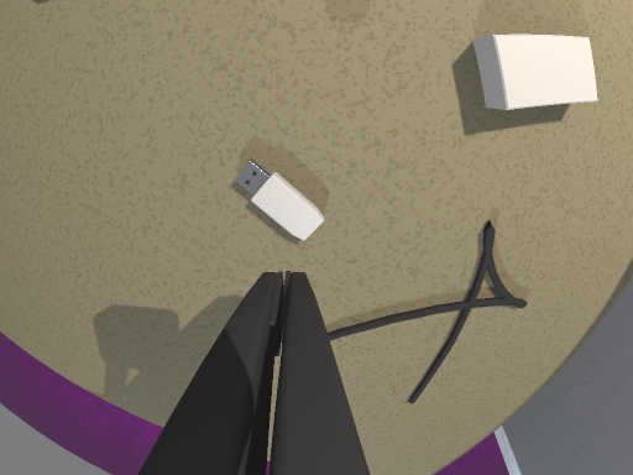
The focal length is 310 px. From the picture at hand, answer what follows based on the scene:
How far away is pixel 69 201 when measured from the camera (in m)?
0.148

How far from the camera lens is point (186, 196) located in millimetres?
146

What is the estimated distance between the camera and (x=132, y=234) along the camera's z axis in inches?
6.16

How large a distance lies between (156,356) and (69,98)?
18.6 centimetres

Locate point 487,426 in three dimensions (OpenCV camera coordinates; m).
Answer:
(0.173, 0.190, 0.238)

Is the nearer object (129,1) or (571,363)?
(129,1)

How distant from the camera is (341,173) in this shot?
0.460ft

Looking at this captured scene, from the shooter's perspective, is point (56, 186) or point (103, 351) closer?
point (56, 186)

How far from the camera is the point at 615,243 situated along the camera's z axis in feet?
0.492

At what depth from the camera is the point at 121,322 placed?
7.35 inches

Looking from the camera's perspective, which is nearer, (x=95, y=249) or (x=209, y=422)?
(x=209, y=422)

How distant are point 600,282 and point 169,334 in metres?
0.319

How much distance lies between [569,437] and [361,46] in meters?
0.563

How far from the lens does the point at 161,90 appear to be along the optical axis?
0.124 metres

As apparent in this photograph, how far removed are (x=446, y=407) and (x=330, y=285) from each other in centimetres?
16.4

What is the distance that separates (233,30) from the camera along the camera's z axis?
0.113m

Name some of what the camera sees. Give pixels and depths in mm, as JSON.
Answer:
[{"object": "block", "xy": [535, 71], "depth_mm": 96}, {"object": "plug", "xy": [280, 201], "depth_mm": 139}]

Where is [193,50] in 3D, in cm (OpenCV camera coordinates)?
(-5.6, -8.6, 11.6)
